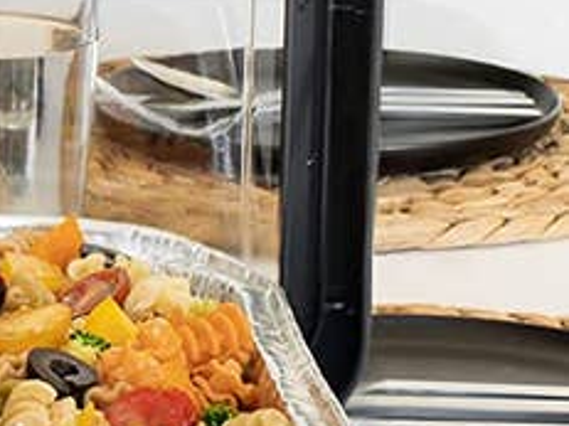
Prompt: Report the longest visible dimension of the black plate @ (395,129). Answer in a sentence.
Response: The actual length of the black plate @ (395,129) is close to 0.19m.

